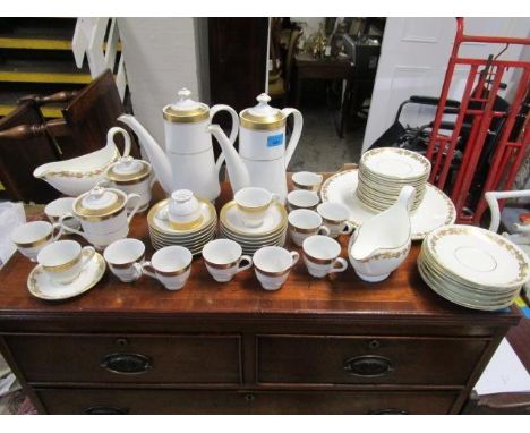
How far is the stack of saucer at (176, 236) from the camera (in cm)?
78.8
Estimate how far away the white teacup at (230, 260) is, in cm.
75.8
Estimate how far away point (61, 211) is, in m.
0.871
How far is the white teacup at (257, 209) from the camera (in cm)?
79.2
